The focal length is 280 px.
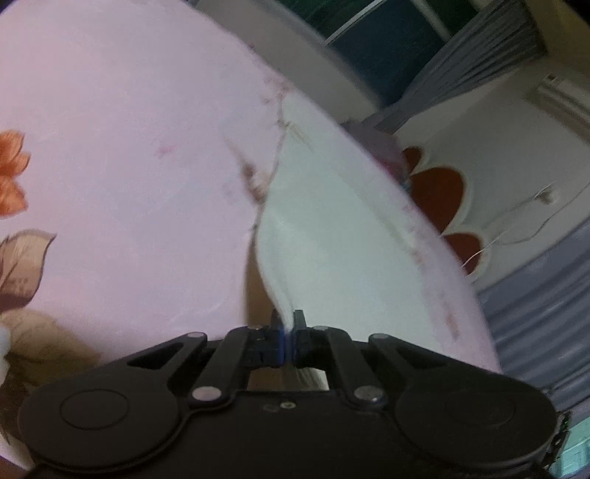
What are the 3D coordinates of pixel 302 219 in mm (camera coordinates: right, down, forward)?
(12, -32, 274)

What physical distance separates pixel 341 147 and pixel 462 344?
0.55 metres

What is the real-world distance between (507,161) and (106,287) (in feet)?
6.76

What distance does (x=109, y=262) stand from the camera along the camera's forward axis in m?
0.12

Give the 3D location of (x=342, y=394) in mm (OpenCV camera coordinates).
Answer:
(13, 36, 62)

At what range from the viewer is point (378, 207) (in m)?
0.54

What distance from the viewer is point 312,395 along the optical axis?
6.2cm

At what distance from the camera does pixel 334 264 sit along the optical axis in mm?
273

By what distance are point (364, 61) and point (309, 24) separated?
52.2cm

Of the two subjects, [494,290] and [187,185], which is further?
[494,290]

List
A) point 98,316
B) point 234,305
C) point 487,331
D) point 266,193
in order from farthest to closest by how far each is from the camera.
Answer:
point 487,331 → point 266,193 → point 234,305 → point 98,316

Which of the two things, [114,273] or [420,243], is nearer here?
[114,273]

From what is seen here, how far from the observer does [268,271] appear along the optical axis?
0.651ft

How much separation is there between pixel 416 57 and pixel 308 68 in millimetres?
917

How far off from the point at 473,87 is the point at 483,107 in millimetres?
192

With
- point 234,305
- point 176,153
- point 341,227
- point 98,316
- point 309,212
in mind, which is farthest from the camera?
point 341,227

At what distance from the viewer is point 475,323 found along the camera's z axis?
78.9cm

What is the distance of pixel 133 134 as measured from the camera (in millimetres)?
169

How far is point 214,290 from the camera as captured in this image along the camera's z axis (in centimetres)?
16.0

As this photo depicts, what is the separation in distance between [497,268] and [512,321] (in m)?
0.35

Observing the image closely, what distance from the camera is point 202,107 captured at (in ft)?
0.84

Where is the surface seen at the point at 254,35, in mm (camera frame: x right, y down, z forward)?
(-260, -1564, 1516)
